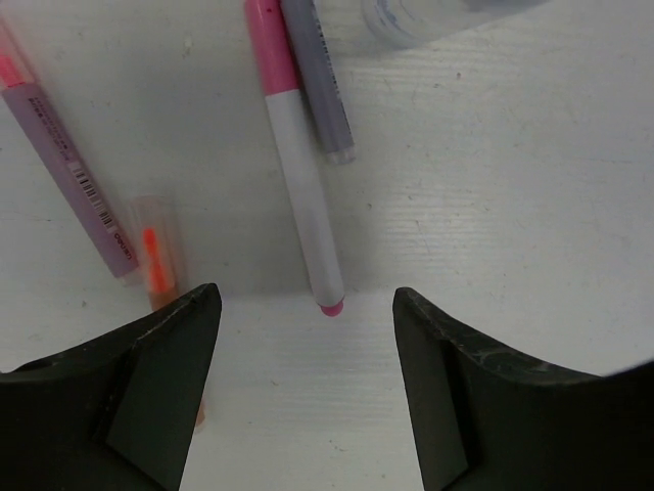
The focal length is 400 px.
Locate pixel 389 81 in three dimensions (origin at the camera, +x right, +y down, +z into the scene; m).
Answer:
(0.026, -0.062, 0.147)

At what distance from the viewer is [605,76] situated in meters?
0.149

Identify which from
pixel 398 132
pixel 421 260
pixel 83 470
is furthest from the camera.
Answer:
pixel 421 260

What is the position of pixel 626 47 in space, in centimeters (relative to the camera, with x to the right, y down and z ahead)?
(11.3, -7.4, 14.6)

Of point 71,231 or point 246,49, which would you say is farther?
point 71,231

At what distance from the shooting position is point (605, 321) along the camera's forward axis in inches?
7.55

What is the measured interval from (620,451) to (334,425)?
0.184 metres

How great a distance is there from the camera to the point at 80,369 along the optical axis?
71 millimetres

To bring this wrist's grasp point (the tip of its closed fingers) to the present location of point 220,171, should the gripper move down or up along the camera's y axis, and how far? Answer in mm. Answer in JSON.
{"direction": "up", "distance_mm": 47}

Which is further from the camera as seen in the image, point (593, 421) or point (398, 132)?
point (398, 132)

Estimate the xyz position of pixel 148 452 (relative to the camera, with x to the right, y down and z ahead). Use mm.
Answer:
(-39, 46, 90)

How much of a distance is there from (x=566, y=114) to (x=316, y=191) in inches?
4.00

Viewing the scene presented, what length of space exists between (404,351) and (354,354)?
0.219 ft

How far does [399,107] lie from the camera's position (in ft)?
0.494

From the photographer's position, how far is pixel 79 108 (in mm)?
146

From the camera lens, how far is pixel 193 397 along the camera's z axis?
12.1 centimetres

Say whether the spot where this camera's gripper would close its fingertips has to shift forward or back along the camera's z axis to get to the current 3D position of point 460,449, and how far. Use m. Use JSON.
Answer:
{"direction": "back", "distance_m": 0.072}

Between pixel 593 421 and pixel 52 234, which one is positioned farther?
pixel 52 234

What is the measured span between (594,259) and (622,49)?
0.280ft

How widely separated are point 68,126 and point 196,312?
8.9 centimetres

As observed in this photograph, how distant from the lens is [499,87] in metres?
0.149

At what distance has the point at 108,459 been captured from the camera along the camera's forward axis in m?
0.074

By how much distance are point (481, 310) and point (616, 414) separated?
0.152m

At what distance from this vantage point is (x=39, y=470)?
0.060 m

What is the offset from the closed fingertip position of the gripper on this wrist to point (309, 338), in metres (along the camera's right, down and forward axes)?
(0.001, 0.025, 0.039)

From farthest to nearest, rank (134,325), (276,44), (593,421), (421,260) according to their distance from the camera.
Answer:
(421,260) → (276,44) → (134,325) → (593,421)

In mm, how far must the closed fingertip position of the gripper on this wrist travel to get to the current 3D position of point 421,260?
58
